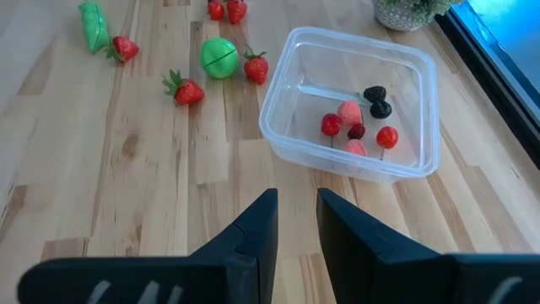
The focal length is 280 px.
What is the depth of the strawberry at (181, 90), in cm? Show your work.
Real size ≈ 4.0 cm
Edge pixels: (169, 78), (194, 102)
Size in pixels = √((194 − 169)² + (102 − 78)²) = 35 px
Distance = focal length × real size / size in pixels = 280 × 4.0 / 35 = 32.0 cm
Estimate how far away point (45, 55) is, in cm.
37.3
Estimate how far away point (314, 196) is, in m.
0.292
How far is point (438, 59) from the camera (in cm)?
40.9
